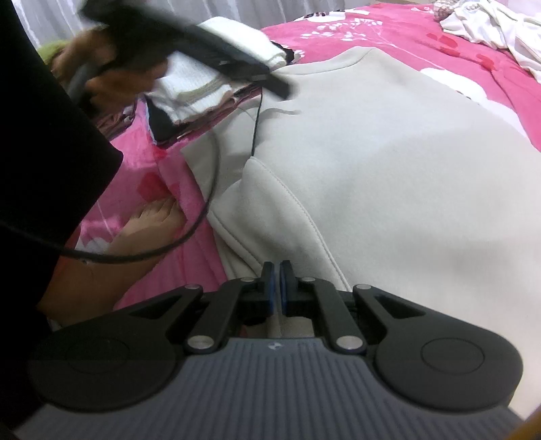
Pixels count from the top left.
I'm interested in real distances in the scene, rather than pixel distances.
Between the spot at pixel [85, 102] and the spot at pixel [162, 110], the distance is 6.5 in.
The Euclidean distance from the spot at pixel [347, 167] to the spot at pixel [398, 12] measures 27.3 in.
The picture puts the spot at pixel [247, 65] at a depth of 6.4 in.
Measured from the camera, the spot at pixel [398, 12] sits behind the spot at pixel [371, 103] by 10.9 in.
